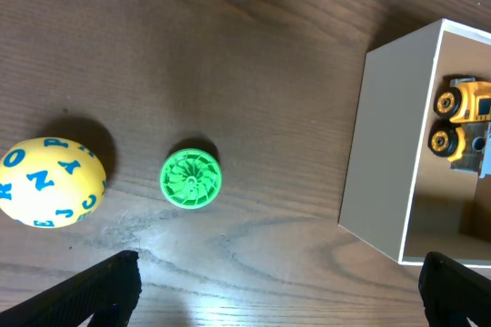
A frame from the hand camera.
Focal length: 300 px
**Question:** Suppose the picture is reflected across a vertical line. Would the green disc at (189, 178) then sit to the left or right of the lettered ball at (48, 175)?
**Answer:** Left.

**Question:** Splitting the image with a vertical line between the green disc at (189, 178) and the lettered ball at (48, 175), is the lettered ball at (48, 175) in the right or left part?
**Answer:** Left.

